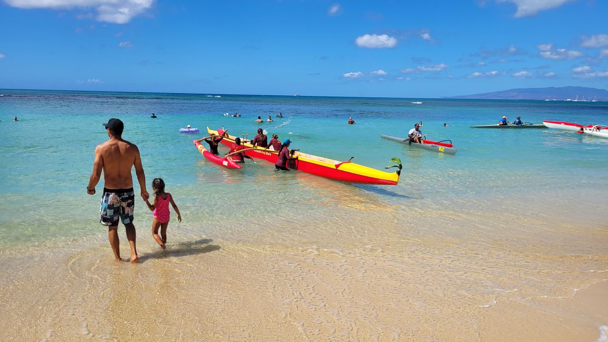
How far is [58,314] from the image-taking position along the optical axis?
3.95 m

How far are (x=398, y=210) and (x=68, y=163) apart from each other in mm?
11013

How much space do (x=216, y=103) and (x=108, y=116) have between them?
134 ft

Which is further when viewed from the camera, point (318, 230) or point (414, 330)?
point (318, 230)

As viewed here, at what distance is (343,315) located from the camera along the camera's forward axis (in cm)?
399

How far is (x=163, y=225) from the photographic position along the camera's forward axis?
5660 millimetres

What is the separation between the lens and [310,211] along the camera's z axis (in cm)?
797

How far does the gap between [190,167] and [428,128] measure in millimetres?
27342

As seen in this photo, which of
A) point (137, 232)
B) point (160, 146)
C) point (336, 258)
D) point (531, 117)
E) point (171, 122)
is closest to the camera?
point (336, 258)

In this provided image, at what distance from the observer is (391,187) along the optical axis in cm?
1053

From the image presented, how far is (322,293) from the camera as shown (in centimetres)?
443

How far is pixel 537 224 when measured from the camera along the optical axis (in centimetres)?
730

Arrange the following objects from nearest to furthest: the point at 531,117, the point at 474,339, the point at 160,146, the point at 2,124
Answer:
the point at 474,339 → the point at 160,146 → the point at 2,124 → the point at 531,117

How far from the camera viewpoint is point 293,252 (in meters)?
5.64

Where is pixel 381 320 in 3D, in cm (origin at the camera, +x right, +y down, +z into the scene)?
(76, 148, 392)

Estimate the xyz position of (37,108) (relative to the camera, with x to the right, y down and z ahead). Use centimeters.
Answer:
(-2976, -702, 4416)

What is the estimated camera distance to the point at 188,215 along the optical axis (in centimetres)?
756

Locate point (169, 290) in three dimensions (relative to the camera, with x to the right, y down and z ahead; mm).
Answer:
(-1518, 1352, 4465)

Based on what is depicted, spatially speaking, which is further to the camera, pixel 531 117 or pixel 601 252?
pixel 531 117

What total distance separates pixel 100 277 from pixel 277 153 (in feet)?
28.9

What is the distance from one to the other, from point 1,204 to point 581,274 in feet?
33.5

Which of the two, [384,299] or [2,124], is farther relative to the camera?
[2,124]

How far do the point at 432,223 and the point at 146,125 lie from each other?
2590cm
